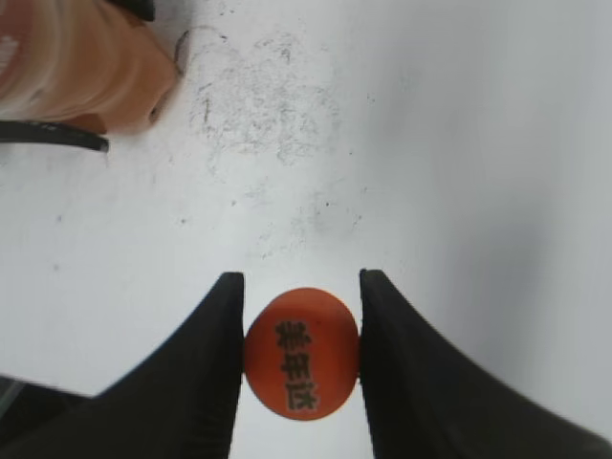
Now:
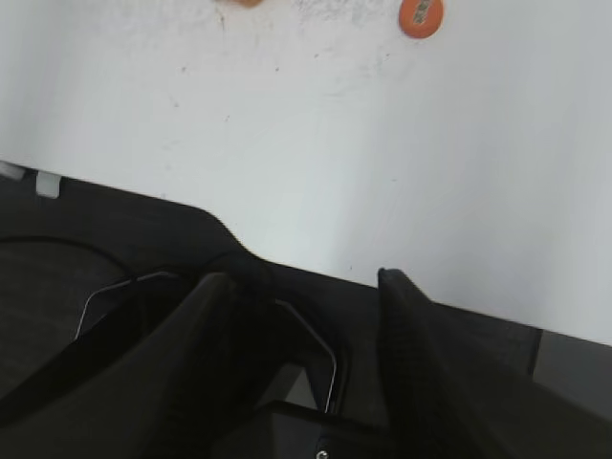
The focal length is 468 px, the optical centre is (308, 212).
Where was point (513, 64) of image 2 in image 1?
[491, 223]
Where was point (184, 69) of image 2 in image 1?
[61, 217]
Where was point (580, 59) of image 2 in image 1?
[580, 220]
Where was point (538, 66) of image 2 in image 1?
[524, 227]
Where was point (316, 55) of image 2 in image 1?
[233, 203]
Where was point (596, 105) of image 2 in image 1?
[595, 281]
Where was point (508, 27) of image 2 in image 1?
[486, 172]
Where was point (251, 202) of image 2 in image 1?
hidden
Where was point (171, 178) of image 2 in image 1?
[65, 357]
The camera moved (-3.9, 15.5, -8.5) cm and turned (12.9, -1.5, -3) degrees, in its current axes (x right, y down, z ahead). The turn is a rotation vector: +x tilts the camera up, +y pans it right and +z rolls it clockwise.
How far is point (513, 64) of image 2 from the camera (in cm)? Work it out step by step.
Same point in image 1: (491, 223)
Lens distortion: small
With the camera's turn undone = (491, 223) rotated by (-12.9, 1.5, 3) degrees = (508, 342)
Disparity in y = 342 - 64 = 278 px
Pixels from centre = 342 - 212 = 130 px
Depth = (focal length * move down - pixels from centre * move ahead) / disparity = (468 * 15.5 - 130 * (-8.5)) / 278 = (7254 - (-1105)) / 278 = 8359 / 278 = 30.1 cm
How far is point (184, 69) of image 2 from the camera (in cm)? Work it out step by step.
Same point in image 1: (61, 217)
Lens distortion: small
With the camera's turn undone = (61, 217) rotated by (-12.9, 1.5, 3) degrees = (68, 311)
Disparity in y = 311 - 69 = 242 px
Pixels from centre = 311 - 212 = 99 px
Depth = (focal length * move down - pixels from centre * move ahead) / disparity = (468 * 15.5 - 99 * (-8.5)) / 242 = (7254 - (-841.5)) / 242 = 8095.5 / 242 = 33.5 cm
